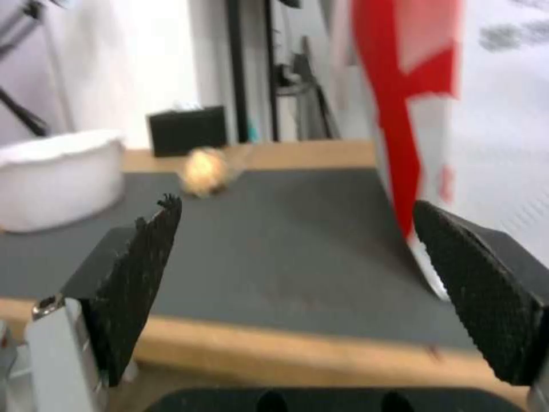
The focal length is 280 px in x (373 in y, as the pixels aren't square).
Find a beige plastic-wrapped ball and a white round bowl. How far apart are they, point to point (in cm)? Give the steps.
Beige plastic-wrapped ball: pixel (206, 167), depth ≈ 51.0 cm
White round bowl: pixel (60, 179), depth ≈ 44.0 cm
Offset across the image ≈ 21.8 cm
Depth offset = 51.0 - 44.0 = 7.0 cm
Distance = √(offset across the image² + depth offset²) = √(21.8² + 7.0²) = 22.9 cm
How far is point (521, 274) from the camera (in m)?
0.075
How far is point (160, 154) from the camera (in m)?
0.839
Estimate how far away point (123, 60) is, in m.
0.925
